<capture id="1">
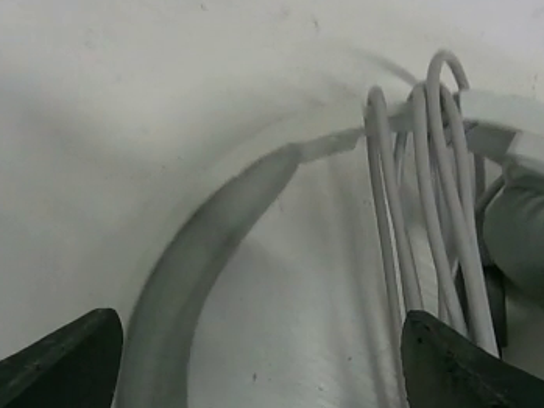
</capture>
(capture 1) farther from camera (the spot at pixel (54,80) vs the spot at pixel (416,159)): The spot at pixel (54,80)
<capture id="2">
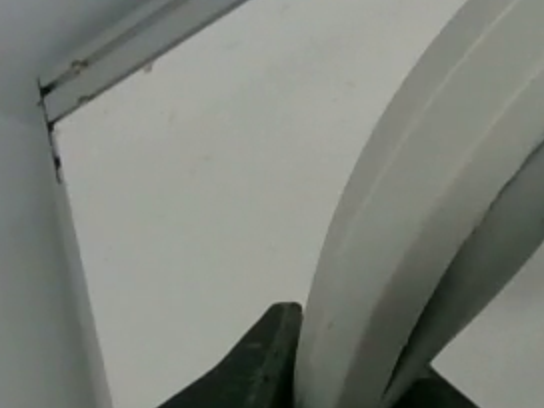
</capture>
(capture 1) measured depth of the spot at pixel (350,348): 23.0 cm
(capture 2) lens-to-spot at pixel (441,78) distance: 9.9 cm
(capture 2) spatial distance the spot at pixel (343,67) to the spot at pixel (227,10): 10.8 cm
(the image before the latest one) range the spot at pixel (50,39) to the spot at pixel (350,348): 16.7 cm
